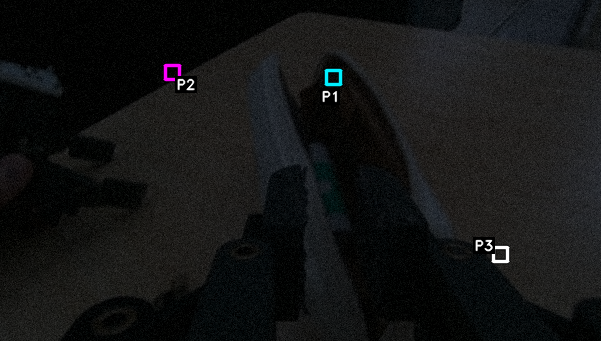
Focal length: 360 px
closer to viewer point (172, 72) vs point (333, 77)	Point (333, 77).
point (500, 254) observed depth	0.23m.
